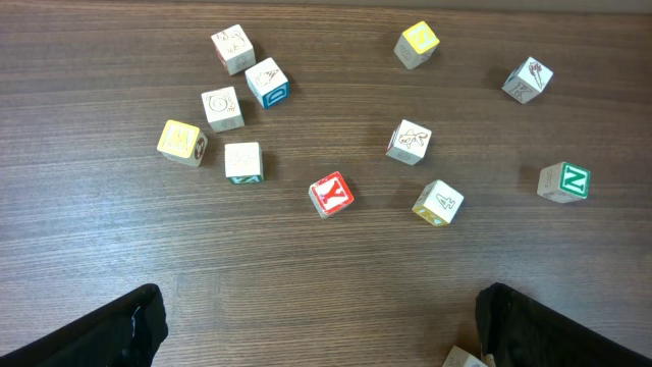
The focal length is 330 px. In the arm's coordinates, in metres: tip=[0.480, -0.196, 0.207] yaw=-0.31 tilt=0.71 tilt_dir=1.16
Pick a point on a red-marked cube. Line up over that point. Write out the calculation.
Red-marked cube: at (329, 192)
Where the gripper would land: (303, 278)
Gap right in the image ≈ 0.020 m
Gap up in the image ≈ 0.073 m
Image right, in the arm's axes = (cos(yaw), sin(yaw)) = (cos(-0.31), sin(-0.31)) = (0.952, -0.305)
Image up, in the arm's axes = (-sin(yaw), cos(yaw)) = (0.305, 0.952)
Move = gap right × image right + gap up × image up = 0.020 × (0.952, -0.305) + 0.073 × (0.305, 0.952) = (0.041, 0.063) m
Target = tip + move = (0.480, -0.196) + (0.041, 0.063) = (0.521, -0.133) m
Distance to move = √(0.041² + 0.063²) = 0.075 m
Lined up already (within 0.02 m)? 0.075 ≥ 0.02, so no
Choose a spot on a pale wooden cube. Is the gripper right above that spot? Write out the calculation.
Pale wooden cube: at (181, 142)
Where the gripper would land: (303, 278)
Gap right in the image ≈ -0.111 m
Gap up in the image ≈ 0.115 m
Image right, in the arm's axes = (cos(yaw), sin(yaw)) = (cos(-0.31), sin(-0.31)) = (0.952, -0.305)
Image up, in the arm's axes = (-sin(yaw), cos(yaw)) = (0.305, 0.952)
Move = gap right × image right + gap up × image up = -0.111 × (0.952, -0.305) + 0.115 × (0.305, 0.952) = (-0.071, 0.143) m
Target = tip + move = (0.480, -0.196) + (-0.071, 0.143) = (0.409, -0.053) m
Distance to move = √((-0.071)² + 0.143²) = 0.160 m
Lined up (within 0.02 m)? 0.160 ≥ 0.02, so no
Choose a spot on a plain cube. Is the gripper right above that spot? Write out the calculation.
Plain cube: at (236, 55)
Where the gripper would land: (303, 278)
Gap right in the image ≈ -0.071 m
Gap up in the image ≈ 0.204 m
Image right, in the arm's axes = (cos(yaw), sin(yaw)) = (cos(-0.31), sin(-0.31)) = (0.952, -0.305)
Image up, in the arm's axes = (-sin(yaw), cos(yaw)) = (0.305, 0.952)
Move = gap right × image right + gap up × image up = -0.071 × (0.952, -0.305) + 0.204 × (0.305, 0.952) = (-0.005, 0.216) m
Target = tip + move = (0.480, -0.196) + (-0.005, 0.216) = (0.475, 0.020) m
Distance to move = √((-0.005)² + 0.216²) = 0.216 m
Lined up (within 0.02 m)? 0.216 ≥ 0.02, so no
